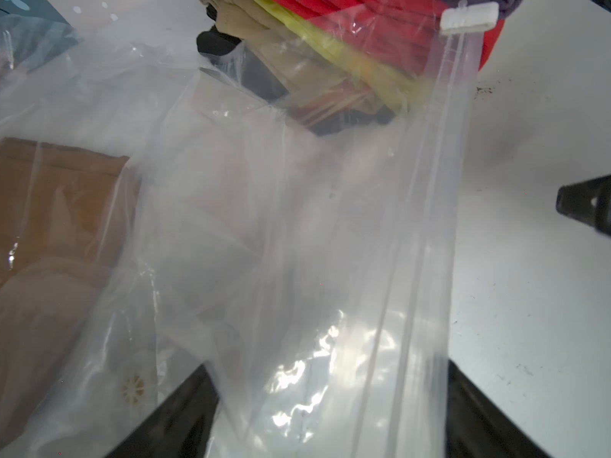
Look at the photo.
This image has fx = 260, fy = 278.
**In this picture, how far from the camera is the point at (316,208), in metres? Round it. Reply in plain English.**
Along the camera's viewing axis, the point at (316,208) is 0.26 m out.

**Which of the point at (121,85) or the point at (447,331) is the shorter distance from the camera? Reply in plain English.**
Of the two, the point at (121,85) and the point at (447,331), the one nearest the camera is the point at (447,331).

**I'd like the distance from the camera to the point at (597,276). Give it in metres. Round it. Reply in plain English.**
Measured from the camera, the point at (597,276) is 0.21 m away.

